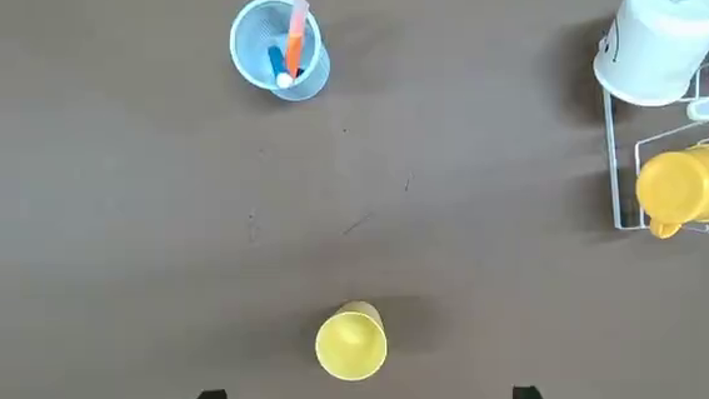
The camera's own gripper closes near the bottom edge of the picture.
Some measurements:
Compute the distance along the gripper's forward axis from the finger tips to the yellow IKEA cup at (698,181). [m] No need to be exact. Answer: Something like 0.27 m.
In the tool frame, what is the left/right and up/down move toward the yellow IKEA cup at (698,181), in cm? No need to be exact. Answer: Move 26 cm to the right and 6 cm up.
